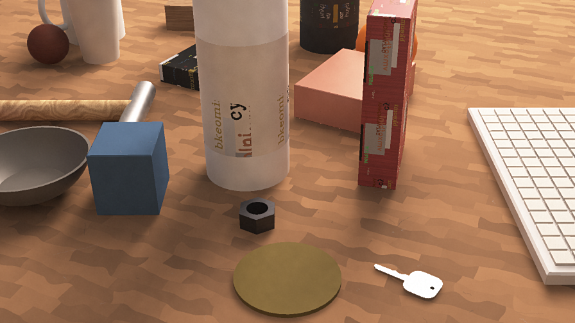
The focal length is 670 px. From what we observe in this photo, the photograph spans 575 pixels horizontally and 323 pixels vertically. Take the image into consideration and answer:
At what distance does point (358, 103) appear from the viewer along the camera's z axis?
759 millimetres

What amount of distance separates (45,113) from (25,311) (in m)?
0.325

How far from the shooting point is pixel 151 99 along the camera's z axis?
0.828 metres

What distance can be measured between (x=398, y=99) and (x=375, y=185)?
100 mm

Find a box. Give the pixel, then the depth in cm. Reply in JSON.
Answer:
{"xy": [386, 90], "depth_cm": 62.4}

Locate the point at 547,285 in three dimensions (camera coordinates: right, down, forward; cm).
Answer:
(21.4, 10.2, 55.4)

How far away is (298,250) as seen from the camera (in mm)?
589

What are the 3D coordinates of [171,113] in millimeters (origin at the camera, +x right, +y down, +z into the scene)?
(-143, -60, 827)

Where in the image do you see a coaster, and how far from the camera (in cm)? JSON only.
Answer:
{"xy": [287, 279], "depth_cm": 55.7}

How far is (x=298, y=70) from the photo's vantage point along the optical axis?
0.936 metres

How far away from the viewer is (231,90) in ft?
2.036

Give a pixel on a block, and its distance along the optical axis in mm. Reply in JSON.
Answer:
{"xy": [129, 168], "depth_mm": 616}

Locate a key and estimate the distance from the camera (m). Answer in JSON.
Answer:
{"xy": [416, 282], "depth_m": 0.553}

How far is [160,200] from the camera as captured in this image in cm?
65.1

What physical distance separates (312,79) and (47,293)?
0.398 m

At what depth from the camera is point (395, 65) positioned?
0.609m

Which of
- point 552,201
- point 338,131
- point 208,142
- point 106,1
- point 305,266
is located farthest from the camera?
point 106,1

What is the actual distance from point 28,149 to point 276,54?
29.7cm

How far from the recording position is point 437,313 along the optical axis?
527mm

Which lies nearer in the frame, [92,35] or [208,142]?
[208,142]
